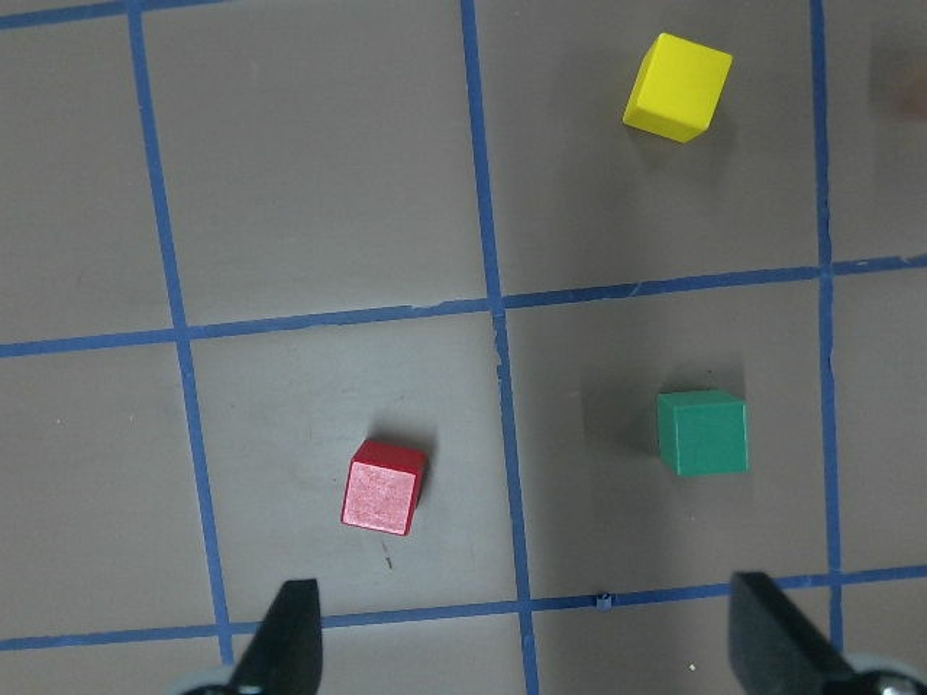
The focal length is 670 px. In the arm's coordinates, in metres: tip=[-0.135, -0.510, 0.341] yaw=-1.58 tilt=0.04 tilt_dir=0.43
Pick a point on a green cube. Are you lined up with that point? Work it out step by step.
Green cube: pixel (703, 423)
Going straight down, the gripper lands at: (496, 392)
Error right in the picture ≈ 0.138 m
Error up in the picture ≈ -0.017 m
Picture right, in the arm's axes = (cos(yaw), sin(yaw)) = (cos(-1.58), sin(-1.58)) = (-0.009, -1.000)
Picture up, in the arm's axes = (-sin(yaw), cos(yaw)) = (1.000, -0.009)
Move = error right * picture right + error up * picture up = 0.138 * (-0.009, -1.000) + (-0.017) * (1.000, -0.009) = (-0.018, -0.138) m
Goal = tip + move = (-0.135, -0.510) + (-0.018, -0.138) = (-0.153, -0.648) m
Distance to move = sqrt((-0.018)^2 + (-0.138)^2) = 0.139 m
Lined up (within 0.02 m)? 0.139 >= 0.02, so no
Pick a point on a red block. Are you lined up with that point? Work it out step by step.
Red block: pixel (384, 477)
Going straight down, the gripper lands at: (496, 392)
Error right in the picture ≈ -0.080 m
Error up in the picture ≈ -0.051 m
Picture right, in the arm's axes = (cos(yaw), sin(yaw)) = (cos(-1.58), sin(-1.58)) = (-0.009, -1.000)
Picture up, in the arm's axes = (-sin(yaw), cos(yaw)) = (1.000, -0.009)
Move = error right * picture right + error up * picture up = -0.080 * (-0.009, -1.000) + (-0.051) * (1.000, -0.009) = (-0.050, 0.080) m
Goal = tip + move = (-0.135, -0.510) + (-0.050, 0.080) = (-0.185, -0.430) m
Distance to move = sqrt((-0.050)^2 + 0.080^2) = 0.094 m
Lined up (within 0.02 m)? 0.094 >= 0.02, so no
